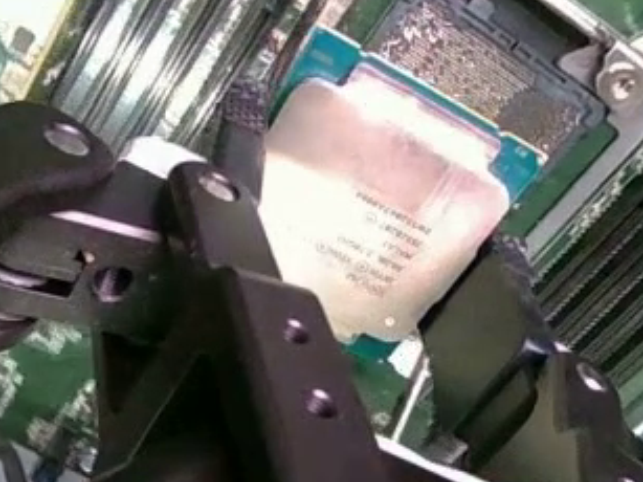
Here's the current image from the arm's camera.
### Next: point [486, 403] or point [179, 428], which is closer to the camera?
(A) point [179, 428]
(B) point [486, 403]
(A) point [179, 428]

### Next: point [141, 409] or point [472, 441], which is closer to the camera?
(A) point [141, 409]
(B) point [472, 441]
(A) point [141, 409]

### Next: point [158, 133] or point [130, 325], which is closer to the camera?
(A) point [130, 325]
(B) point [158, 133]
(A) point [130, 325]

### Point [38, 263] is less than 5 cm from camera, true?
(A) Yes
(B) No
(B) No

### I need the actual distance from point [472, 441] to point [141, 409], not the on-screen one.
(A) 5.6 cm
(B) 31.3 cm
(C) 17.6 cm
(D) 9.9 cm
(A) 5.6 cm

### Distance between point [130, 325] and point [486, 403] please
(A) 5.7 cm
(B) 3.2 cm
(A) 5.7 cm

